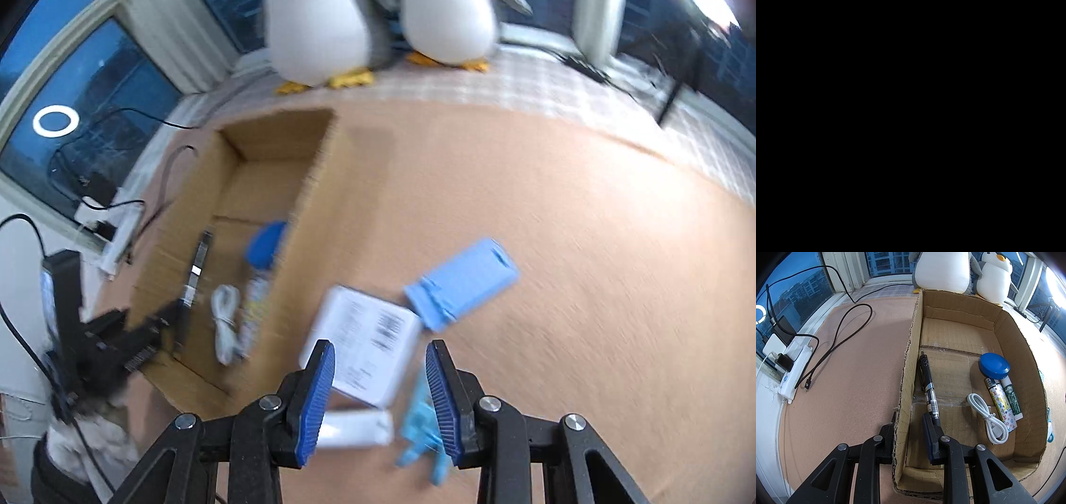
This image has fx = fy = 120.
Between the tan mat at (852, 378) and the green-labelled tube at (1012, 399), what's the distance?

Just about 23.5 cm.

Which one is deeper in the image, the tan mat at (852, 378) or the patterned lighter at (1002, 405)?

The tan mat is more distant.

How far does the camera sit from the green-labelled tube at (1012, 399)?

It's roughly 12.0 cm from the lens.

Find out if the spot at (979, 326) is farther than 38 cm from the camera
Return a boolean.

false

Seen from the camera, which is farther off, the spot at (822, 328) or the spot at (878, 353)?

It's the spot at (822, 328).

